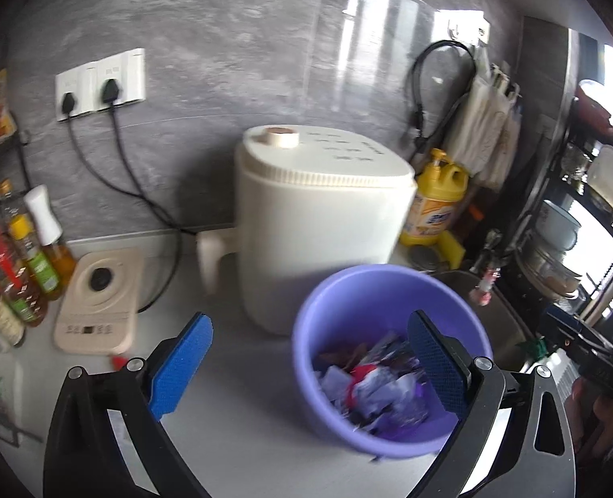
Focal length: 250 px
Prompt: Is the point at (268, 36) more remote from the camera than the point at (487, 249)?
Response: no

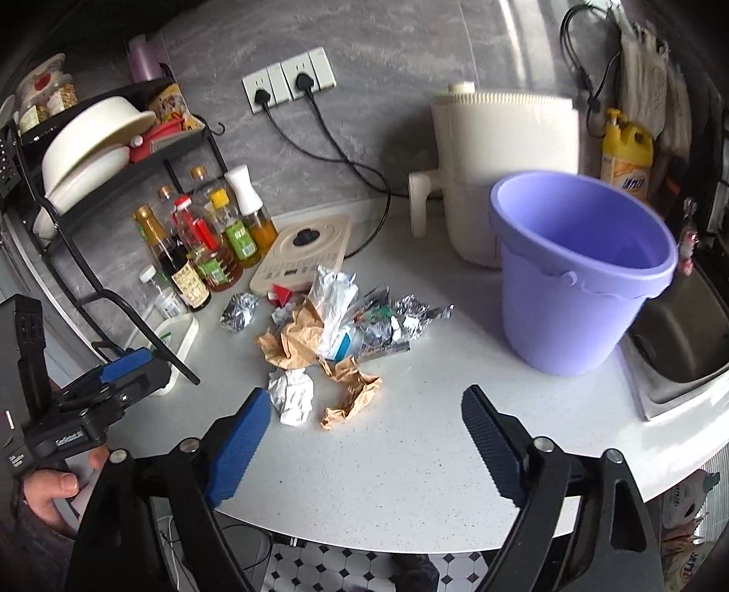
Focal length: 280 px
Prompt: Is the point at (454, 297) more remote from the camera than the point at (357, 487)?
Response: yes

